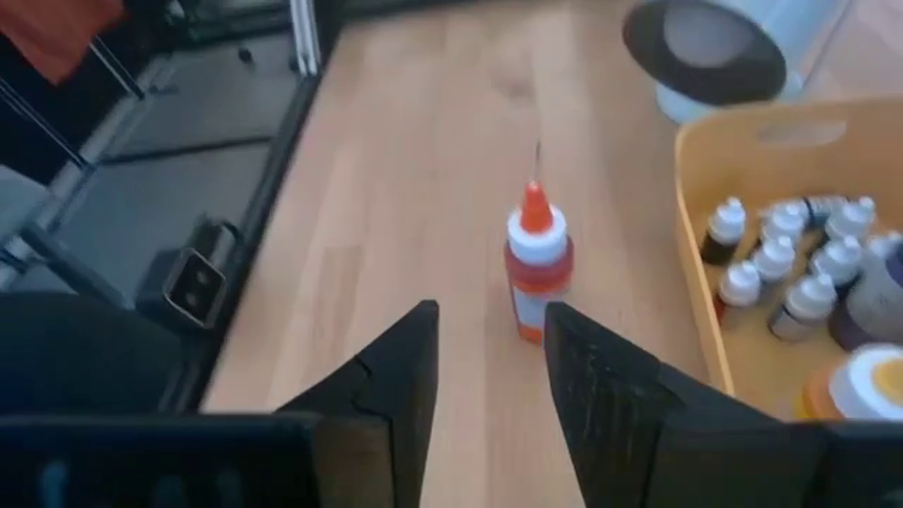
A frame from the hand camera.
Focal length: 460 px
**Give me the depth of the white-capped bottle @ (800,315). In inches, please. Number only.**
8.9

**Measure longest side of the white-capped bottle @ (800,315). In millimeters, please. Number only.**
40

